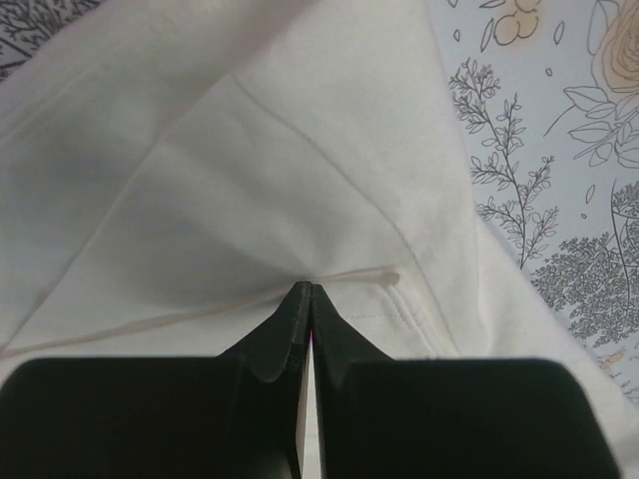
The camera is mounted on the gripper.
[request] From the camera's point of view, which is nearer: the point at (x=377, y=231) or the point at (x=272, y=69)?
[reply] I'd say the point at (x=272, y=69).
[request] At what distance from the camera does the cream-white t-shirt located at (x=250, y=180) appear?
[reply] Somewhere near 12.1 cm.
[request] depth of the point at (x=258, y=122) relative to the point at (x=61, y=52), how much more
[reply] Estimated 2.1 cm.
